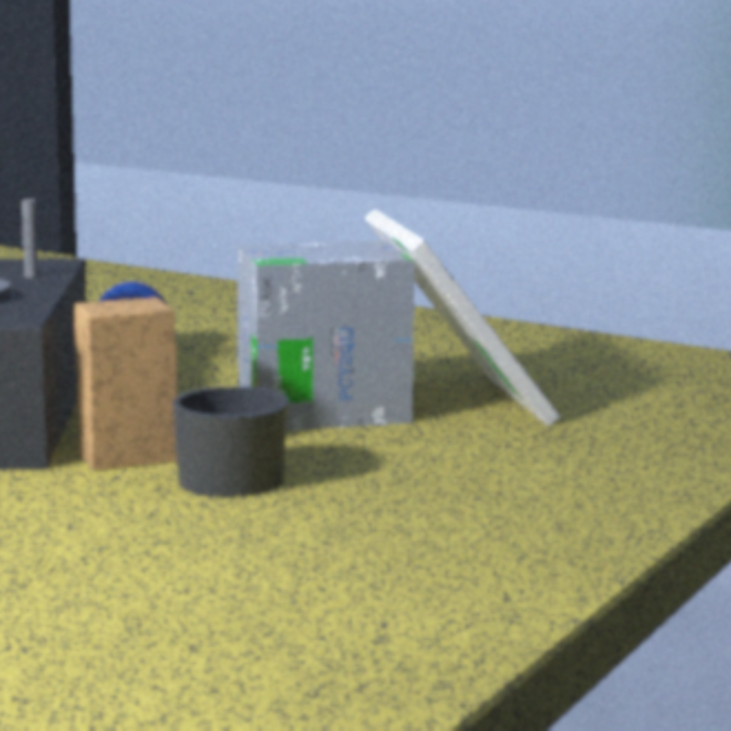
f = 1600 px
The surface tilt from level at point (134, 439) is 90 degrees.
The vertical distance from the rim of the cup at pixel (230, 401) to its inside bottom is 3.4 cm.
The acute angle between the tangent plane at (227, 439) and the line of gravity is 3 degrees.
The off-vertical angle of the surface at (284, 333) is 0 degrees.
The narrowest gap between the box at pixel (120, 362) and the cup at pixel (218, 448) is 1.2 cm.
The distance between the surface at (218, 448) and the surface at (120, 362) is 6.6 cm.
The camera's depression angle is 14 degrees.
